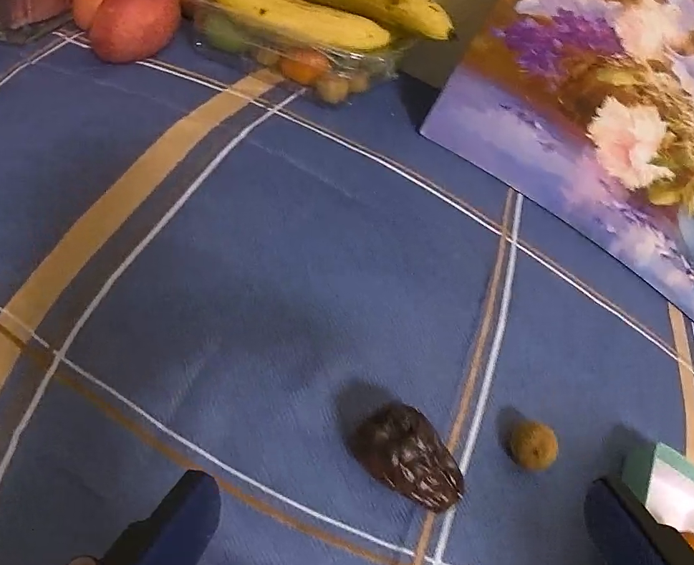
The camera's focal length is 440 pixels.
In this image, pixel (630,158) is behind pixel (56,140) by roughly 58 millimetres.
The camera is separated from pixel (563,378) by 246 millimetres.
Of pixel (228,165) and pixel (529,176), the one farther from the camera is pixel (529,176).
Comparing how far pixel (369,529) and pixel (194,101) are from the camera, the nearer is pixel (369,529).
